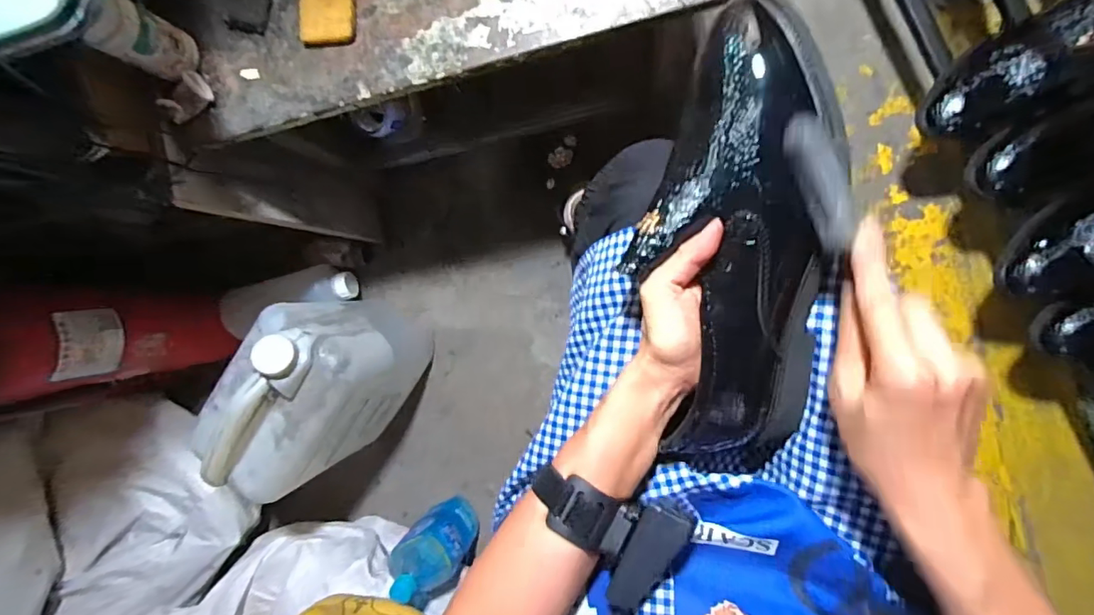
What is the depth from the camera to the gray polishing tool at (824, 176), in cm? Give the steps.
Opposite edges: (796, 113), (849, 252)
Physical span parallel to the image plane ≈ 8.1 cm
Span in the image = √((849 − 796)² + (252 − 113)²) = 149 px
Focal length ≈ 510 px
Depth = focal length × physical span ÷ span in the image = 510 × 8.1 ÷ 149 = 27.7 cm
